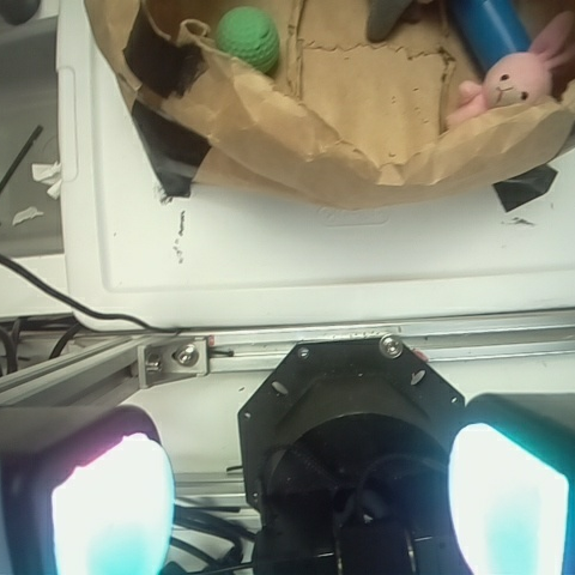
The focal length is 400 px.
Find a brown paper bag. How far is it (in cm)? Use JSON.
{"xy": [375, 92], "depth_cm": 27.4}
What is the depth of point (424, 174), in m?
0.176
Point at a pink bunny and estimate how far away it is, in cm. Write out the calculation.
Pixel: (519, 78)
Endpoints: (453, 126), (562, 48)
Apparent size = √((562 - 453)² + (126 - 48)²) = 134 px
Physical size ≈ 7.3 cm
Distance from the camera = focal length · physical size / apparent size = 400 · 7.3 / 134 = 21.8 cm
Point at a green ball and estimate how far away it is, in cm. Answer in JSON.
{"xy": [247, 32], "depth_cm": 23.5}
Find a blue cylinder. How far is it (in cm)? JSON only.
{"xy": [491, 29], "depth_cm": 24.1}
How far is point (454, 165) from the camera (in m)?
0.173
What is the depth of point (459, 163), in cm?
17.2
